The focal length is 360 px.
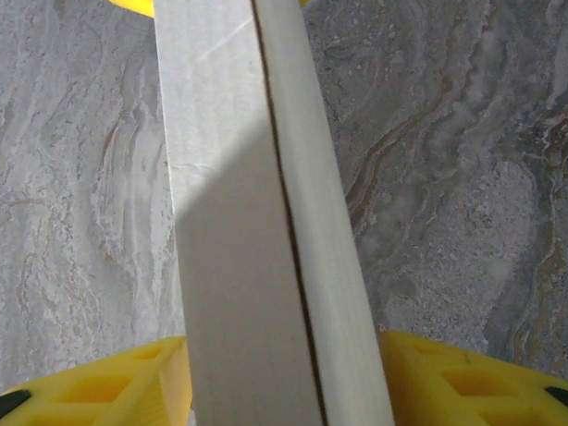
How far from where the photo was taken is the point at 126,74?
205 millimetres

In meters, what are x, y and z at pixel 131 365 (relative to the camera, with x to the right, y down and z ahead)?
(-0.032, 0.032, 0.074)

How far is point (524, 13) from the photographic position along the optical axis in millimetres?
234

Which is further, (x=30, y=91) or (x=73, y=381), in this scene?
(x=30, y=91)

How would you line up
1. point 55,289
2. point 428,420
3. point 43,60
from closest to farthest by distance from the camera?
point 428,420
point 55,289
point 43,60

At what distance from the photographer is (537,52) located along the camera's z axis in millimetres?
229

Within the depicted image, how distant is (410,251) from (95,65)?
0.206 meters

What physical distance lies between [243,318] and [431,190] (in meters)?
0.165

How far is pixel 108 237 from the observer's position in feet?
0.613

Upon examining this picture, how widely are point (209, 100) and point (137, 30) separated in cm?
17.2

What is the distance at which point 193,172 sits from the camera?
0.247ft

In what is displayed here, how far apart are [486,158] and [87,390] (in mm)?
222

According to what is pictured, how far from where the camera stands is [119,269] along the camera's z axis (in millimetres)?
184

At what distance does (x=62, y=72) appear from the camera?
203mm

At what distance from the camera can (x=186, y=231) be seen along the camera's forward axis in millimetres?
73

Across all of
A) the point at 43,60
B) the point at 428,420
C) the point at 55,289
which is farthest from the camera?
the point at 43,60

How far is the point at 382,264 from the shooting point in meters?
0.195

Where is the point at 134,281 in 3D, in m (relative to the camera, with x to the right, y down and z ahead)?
(-0.076, 0.035, 0.184)

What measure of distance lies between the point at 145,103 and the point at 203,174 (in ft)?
0.498

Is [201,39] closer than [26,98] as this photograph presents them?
Yes

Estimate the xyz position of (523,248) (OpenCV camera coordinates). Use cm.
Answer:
(13.5, 2.0, 20.3)

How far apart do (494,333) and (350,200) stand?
10.5 centimetres

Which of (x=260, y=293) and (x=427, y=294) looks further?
(x=427, y=294)
